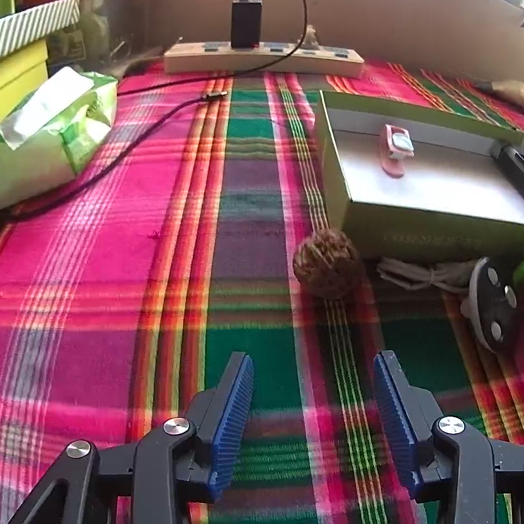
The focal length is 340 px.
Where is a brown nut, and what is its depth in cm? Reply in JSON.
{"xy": [327, 263], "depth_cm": 13.6}
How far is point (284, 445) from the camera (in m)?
0.110
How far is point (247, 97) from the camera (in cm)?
29.5
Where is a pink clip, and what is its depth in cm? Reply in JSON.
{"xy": [397, 148], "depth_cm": 21.3}
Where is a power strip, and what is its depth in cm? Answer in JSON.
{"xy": [263, 58], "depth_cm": 34.9}
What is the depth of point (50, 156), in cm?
15.7
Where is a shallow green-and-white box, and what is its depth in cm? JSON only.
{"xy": [478, 223], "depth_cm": 15.5}
